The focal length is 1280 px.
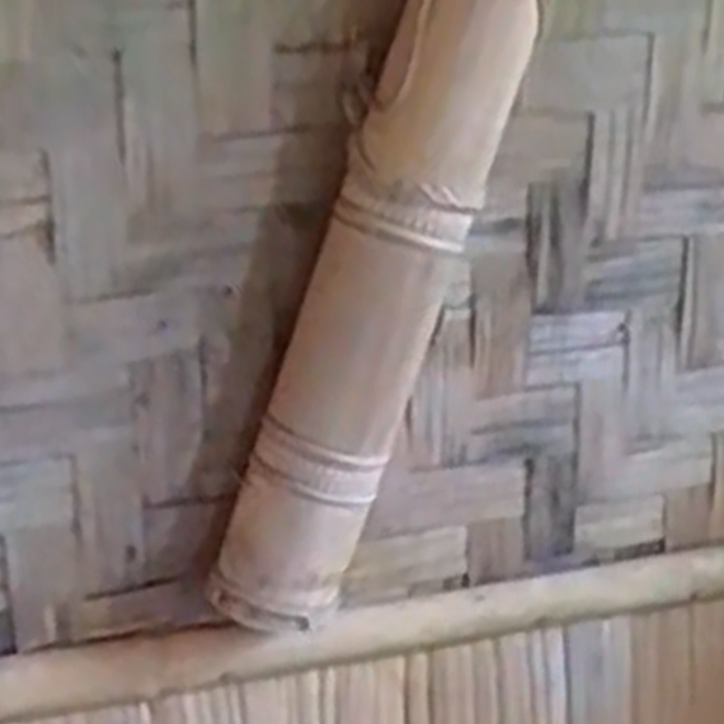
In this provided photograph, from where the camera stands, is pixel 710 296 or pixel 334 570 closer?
pixel 334 570

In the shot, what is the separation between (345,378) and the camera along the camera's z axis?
0.715 metres

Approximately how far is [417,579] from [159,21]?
39.1 centimetres

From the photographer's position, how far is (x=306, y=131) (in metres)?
0.749

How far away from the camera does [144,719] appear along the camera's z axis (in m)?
0.800

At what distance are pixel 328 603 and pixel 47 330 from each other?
0.751 ft

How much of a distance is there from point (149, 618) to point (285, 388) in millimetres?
185

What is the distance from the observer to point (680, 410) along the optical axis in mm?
876

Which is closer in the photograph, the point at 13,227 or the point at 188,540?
the point at 13,227

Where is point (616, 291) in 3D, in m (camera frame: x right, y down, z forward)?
(0.169, -0.047, 0.841)

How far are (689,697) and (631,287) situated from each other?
310 mm

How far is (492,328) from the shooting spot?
822mm

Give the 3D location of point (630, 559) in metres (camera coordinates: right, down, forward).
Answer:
(0.192, 0.141, 0.902)

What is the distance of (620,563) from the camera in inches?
35.35

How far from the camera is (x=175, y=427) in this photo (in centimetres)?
77.2

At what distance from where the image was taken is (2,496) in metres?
0.756

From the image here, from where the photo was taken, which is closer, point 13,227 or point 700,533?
point 13,227

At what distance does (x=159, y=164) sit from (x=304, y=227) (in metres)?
0.095

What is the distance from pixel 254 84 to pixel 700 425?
392mm

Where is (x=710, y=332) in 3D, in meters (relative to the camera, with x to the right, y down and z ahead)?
(0.239, -0.021, 0.869)

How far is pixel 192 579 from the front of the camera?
80.3 cm

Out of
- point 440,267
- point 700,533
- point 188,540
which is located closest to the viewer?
point 440,267

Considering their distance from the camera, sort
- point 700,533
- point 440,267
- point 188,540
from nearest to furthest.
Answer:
point 440,267 → point 188,540 → point 700,533
